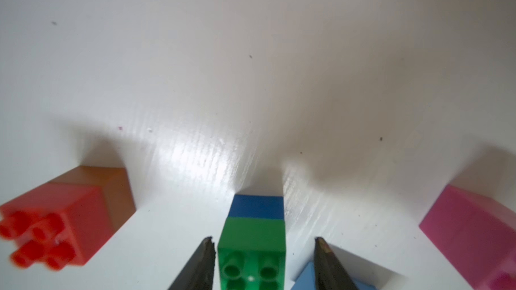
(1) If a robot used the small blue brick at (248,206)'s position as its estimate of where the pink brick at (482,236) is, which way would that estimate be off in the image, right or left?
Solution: Left.
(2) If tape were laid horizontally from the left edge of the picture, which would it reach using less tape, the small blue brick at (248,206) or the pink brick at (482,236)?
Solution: The small blue brick.
